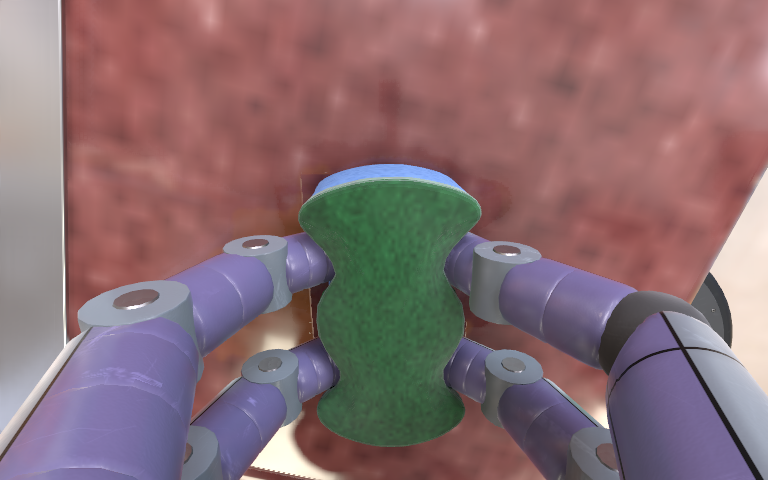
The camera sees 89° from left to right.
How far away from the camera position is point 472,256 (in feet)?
0.395

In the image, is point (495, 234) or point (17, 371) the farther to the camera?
point (17, 371)

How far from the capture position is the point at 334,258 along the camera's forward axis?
0.127 m

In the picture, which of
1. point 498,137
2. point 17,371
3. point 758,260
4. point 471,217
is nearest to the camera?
point 471,217

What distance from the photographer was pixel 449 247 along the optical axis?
126mm

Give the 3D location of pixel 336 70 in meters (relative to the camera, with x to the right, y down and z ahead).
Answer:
(-0.016, -0.059, 0.136)

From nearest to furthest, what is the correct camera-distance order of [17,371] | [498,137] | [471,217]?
[471,217], [498,137], [17,371]

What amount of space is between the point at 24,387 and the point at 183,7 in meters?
0.181

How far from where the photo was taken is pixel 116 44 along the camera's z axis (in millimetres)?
134

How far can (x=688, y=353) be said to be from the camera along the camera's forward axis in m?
0.064

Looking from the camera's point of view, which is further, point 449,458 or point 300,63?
point 449,458

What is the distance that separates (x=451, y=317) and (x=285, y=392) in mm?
61

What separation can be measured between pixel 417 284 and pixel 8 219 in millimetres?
161

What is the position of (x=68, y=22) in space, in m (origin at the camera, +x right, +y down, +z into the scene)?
(-0.107, -0.074, 0.132)

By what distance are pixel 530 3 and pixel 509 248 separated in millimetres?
82

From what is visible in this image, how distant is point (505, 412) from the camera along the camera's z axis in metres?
0.124

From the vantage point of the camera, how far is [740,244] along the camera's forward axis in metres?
1.044

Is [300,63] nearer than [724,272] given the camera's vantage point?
Yes

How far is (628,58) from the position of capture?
134mm

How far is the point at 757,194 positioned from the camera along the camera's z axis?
3.283 feet

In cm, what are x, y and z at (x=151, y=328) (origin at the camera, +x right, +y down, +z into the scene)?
(-4.4, 1.7, 7.4)

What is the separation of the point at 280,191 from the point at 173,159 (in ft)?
0.134

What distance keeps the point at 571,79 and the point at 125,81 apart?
15.6cm
